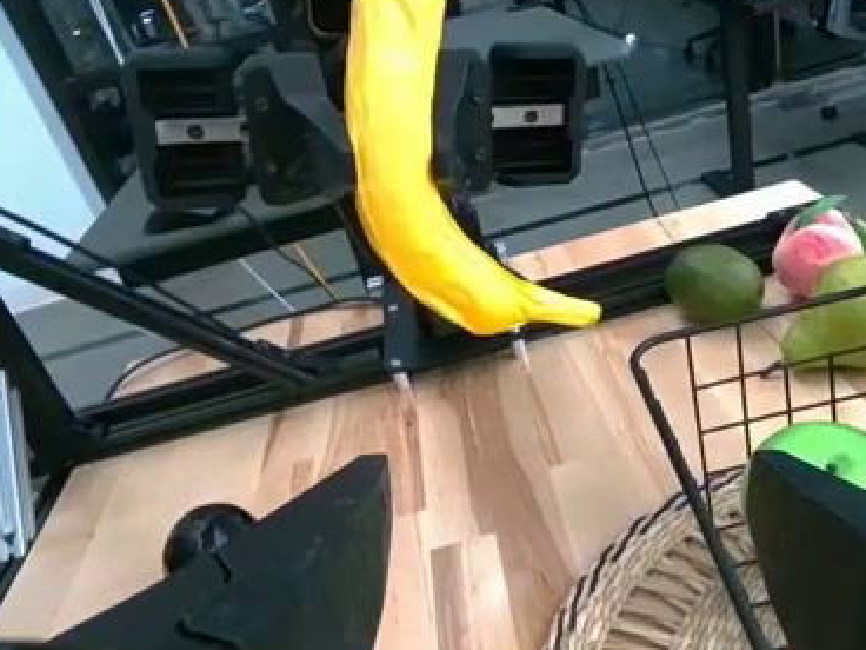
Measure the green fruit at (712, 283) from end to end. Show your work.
Actual size ≈ 7.8 cm
Endpoints: (664, 283), (763, 283)
Size in pixels = 763 - 664 = 99 px
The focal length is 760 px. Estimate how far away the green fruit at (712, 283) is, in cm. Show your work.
Distance = focal length * actual size / size in pixels = 760 * 7.8 / 99 = 59.9 cm
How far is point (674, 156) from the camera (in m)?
3.413
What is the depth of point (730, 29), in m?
2.536
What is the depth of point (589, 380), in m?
0.610
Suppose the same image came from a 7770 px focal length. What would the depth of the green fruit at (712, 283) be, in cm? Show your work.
Distance = focal length * actual size / size in pixels = 7770 * 7.8 / 99 = 612.2 cm
